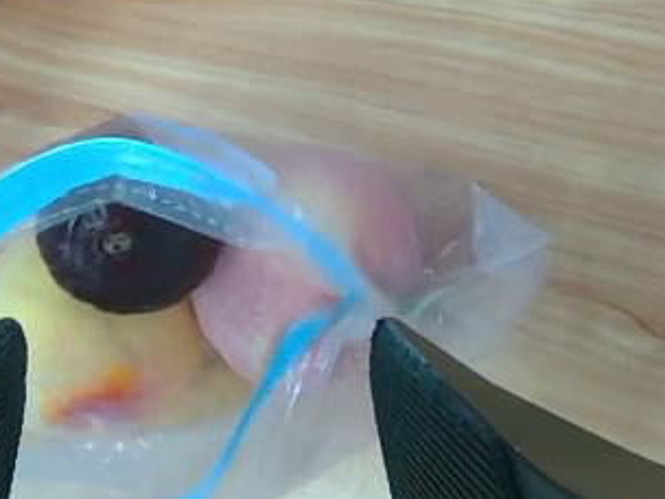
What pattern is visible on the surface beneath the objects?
Light brown wood grain
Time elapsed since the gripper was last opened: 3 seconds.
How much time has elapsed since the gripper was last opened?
3 seconds
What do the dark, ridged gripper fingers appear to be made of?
Rubber or plastic
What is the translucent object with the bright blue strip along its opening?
It is a resealable bag containing fruit.
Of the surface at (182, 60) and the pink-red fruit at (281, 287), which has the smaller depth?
pink-red fruit at (281, 287)
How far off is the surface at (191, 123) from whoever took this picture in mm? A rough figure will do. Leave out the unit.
342
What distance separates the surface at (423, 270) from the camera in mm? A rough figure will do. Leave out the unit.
284
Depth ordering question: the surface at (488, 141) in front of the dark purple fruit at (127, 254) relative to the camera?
No.
